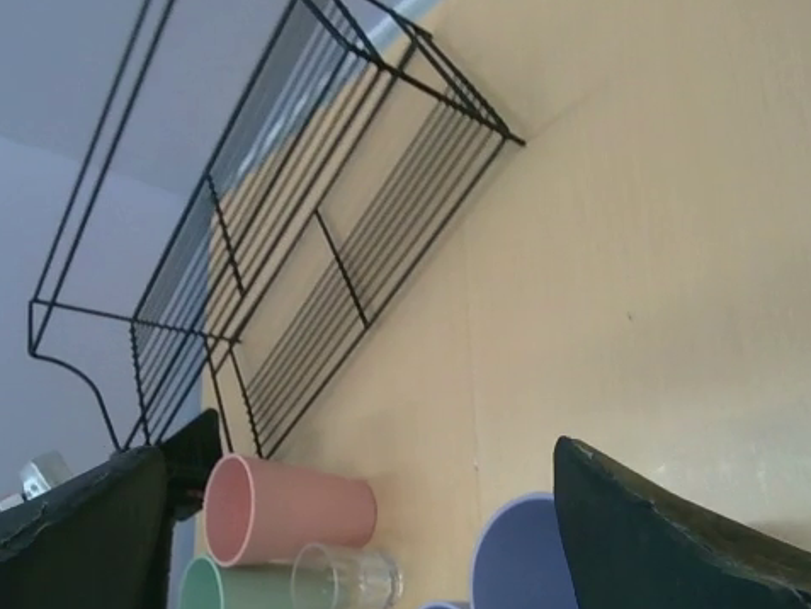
Question: need to line the fingers up with the salmon-pink cup seen at (266,507), which way, left or right?
Answer: left

Question: Please estimate how far the salmon-pink cup seen at (266,507) lies ahead of the gripper tips along its pointing axis. I need it in cm. A rough figure will do.
Answer: ~16 cm

